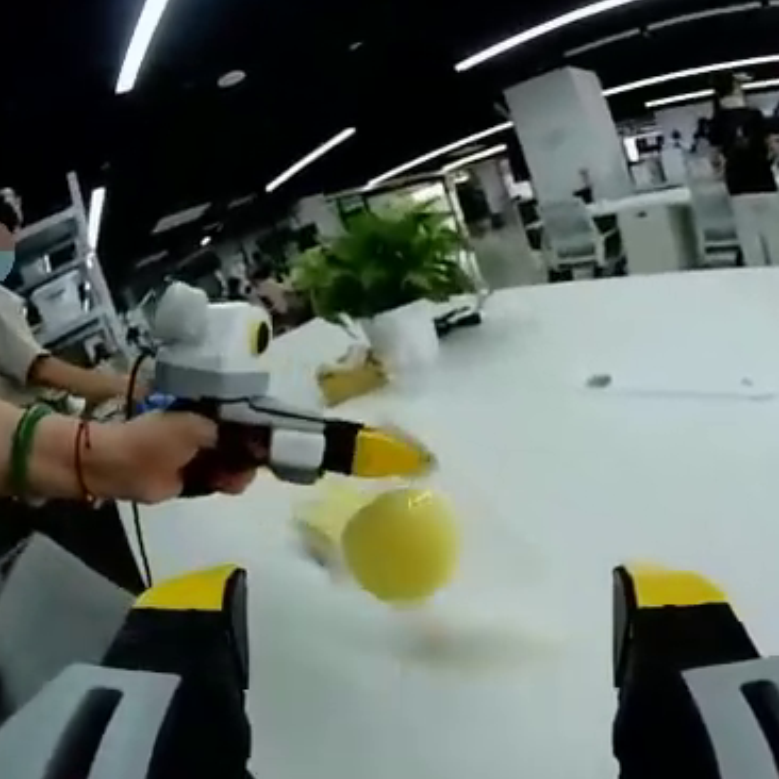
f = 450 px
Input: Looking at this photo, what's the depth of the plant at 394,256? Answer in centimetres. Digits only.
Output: 84
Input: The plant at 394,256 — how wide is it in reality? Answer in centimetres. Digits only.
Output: 19
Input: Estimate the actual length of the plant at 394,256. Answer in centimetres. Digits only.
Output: 36
